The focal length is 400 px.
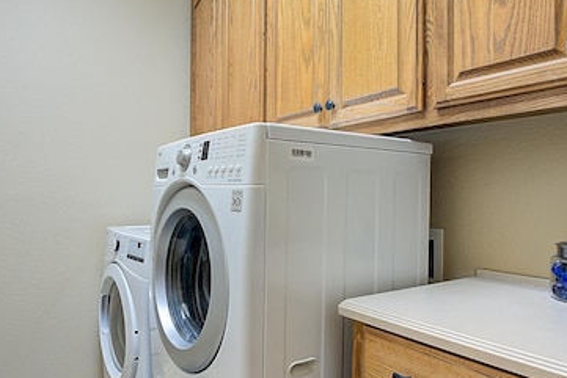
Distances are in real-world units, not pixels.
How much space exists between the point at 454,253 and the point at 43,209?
184 centimetres

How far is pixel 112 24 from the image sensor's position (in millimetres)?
2103

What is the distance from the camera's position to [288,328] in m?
0.98

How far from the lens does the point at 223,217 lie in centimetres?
98

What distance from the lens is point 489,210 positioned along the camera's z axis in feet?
4.59

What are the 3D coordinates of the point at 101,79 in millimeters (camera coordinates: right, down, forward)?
(-988, -590, 2060)

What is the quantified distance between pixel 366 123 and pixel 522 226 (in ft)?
1.85

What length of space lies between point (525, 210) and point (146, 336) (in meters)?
1.34

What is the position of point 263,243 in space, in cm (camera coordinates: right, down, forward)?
(-5, 13, 93)

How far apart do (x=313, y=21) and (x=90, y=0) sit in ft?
4.27

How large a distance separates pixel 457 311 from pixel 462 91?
1.78 feet

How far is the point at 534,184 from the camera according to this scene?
130cm

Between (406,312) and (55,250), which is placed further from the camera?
(55,250)

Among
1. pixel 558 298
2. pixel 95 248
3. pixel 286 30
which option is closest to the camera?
pixel 558 298

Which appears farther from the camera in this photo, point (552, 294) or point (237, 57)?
point (237, 57)

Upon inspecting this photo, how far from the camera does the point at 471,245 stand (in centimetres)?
144

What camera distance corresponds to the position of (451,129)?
1.51m

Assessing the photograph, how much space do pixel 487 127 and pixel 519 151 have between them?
0.13 meters

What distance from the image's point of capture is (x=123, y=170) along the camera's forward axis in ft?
6.97

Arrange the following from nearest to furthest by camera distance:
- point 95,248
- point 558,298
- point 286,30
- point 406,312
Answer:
1. point 406,312
2. point 558,298
3. point 286,30
4. point 95,248

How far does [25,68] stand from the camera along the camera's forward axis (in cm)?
184

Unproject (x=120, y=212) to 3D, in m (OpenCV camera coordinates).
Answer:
(-0.91, 0.13, 2.10)

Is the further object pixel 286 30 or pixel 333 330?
pixel 286 30
